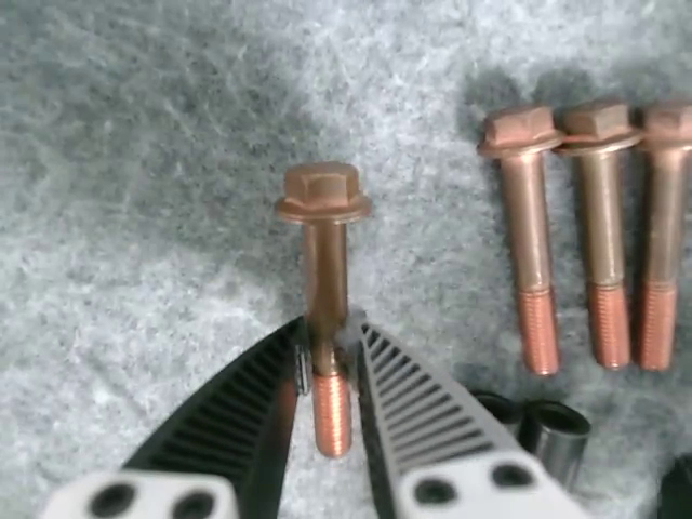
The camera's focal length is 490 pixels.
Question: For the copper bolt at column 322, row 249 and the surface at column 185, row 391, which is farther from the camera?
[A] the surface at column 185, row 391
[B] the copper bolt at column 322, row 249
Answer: [A]

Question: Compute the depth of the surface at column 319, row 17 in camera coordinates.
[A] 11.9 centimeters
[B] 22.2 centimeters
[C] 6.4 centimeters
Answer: [A]

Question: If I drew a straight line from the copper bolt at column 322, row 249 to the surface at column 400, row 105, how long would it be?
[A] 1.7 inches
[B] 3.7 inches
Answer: [A]

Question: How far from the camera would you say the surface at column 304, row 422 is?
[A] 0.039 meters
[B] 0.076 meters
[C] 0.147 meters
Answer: [C]

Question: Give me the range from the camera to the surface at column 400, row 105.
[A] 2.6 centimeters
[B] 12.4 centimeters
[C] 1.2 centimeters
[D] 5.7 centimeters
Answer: [B]

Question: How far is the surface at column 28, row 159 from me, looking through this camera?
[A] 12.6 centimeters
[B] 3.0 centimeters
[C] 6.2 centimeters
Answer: [A]

